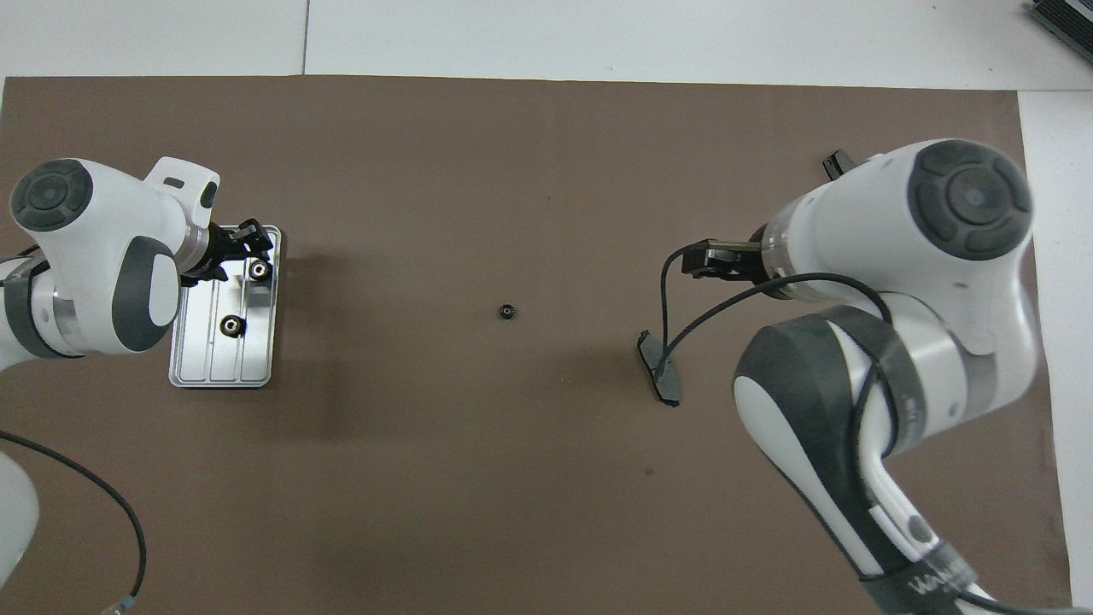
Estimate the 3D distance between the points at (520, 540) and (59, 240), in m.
0.636
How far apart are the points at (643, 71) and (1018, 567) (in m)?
0.916
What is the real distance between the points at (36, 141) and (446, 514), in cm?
86.7
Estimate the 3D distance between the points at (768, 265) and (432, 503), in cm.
59.4
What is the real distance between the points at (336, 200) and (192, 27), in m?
0.384
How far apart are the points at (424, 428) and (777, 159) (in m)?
0.681
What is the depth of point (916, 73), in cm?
93.8
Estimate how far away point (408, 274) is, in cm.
88.5
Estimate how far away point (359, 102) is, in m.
0.926
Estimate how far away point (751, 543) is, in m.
0.842
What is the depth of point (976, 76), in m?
0.937
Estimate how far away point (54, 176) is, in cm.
51.0
